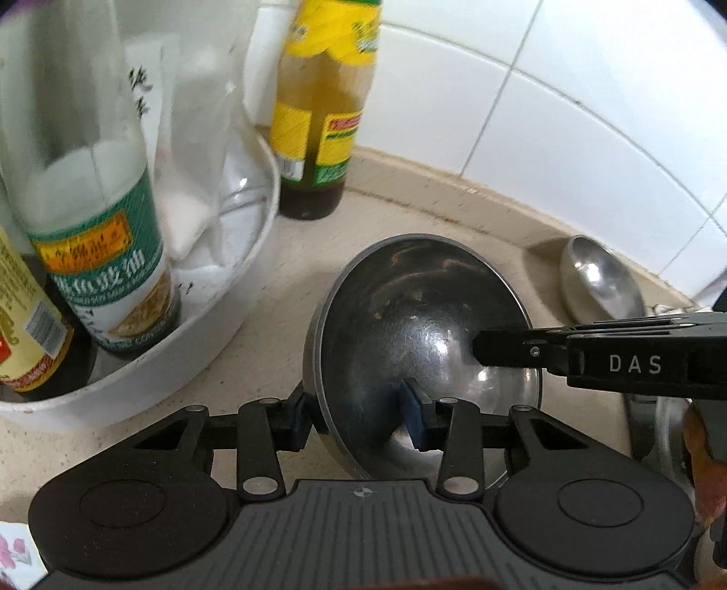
Is the surface at (x=438, y=307) located more distant from the camera compared to the surface at (x=325, y=218)?
[A] No
[B] Yes
[A] No
Give me the range from the camera to the surface at (x=194, y=40).
[A] 0.27 metres
[B] 0.10 metres
[C] 0.17 metres
[D] 0.43 metres
[B] 0.10 metres
whats closer to the camera the surface at (x=274, y=467) or the surface at (x=365, y=130)
[A] the surface at (x=365, y=130)
[B] the surface at (x=274, y=467)
[B] the surface at (x=274, y=467)
what is distance of the surface at (x=508, y=123) to the camera
[A] 0.55 metres
[B] 0.25 metres
[C] 0.12 metres
[B] 0.25 metres
how far the surface at (x=508, y=123) from the surface at (x=325, y=218)
[A] 0.19 metres
[B] 0.40 metres
[A] 0.19 metres
What's the depth of the surface at (x=424, y=95) in this frame?
[A] 0.15 metres
[B] 0.25 metres
[C] 0.42 metres
[B] 0.25 metres
The surface at (x=194, y=40) and the surface at (x=438, y=307): distance?
[A] 0.17 metres
[B] 0.10 metres
[A] 0.17 metres
